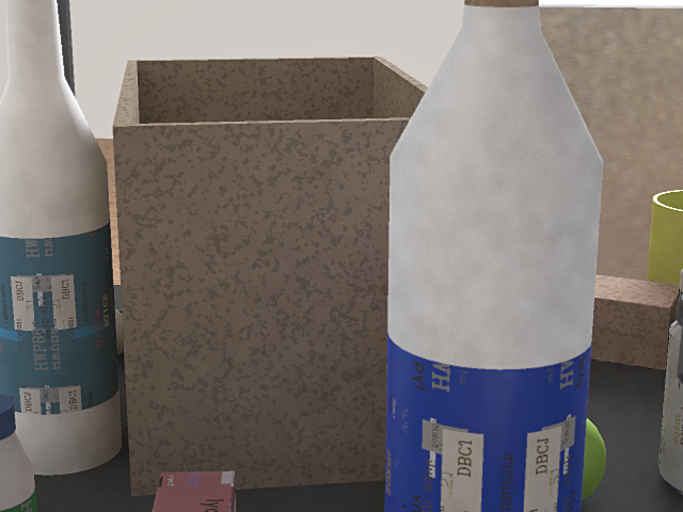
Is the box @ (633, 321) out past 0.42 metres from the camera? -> yes
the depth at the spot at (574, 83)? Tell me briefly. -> Roughly 1.888 metres.
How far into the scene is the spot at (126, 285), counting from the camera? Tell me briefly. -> Roughly 0.662 metres.
